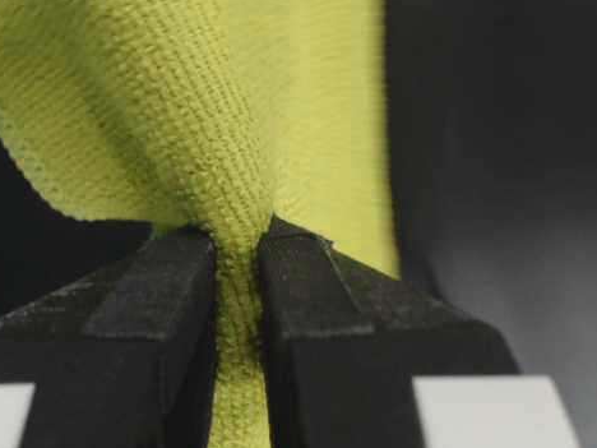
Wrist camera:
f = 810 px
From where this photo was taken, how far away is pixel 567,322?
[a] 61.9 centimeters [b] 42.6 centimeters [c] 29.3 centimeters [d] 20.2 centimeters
[c] 29.3 centimeters
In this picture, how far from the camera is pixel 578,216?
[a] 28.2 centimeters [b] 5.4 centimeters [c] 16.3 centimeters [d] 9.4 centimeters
[a] 28.2 centimeters
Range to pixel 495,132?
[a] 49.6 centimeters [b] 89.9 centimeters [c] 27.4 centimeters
[c] 27.4 centimeters
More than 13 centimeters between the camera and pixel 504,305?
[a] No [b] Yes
[b] Yes
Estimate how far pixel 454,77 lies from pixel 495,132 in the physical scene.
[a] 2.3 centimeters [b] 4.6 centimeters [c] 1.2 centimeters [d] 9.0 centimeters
[a] 2.3 centimeters
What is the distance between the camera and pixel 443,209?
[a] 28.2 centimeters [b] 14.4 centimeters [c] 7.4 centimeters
[a] 28.2 centimeters
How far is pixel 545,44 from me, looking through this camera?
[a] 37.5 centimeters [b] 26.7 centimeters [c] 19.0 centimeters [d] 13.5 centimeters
[b] 26.7 centimeters
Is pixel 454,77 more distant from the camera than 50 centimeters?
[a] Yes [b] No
[b] No
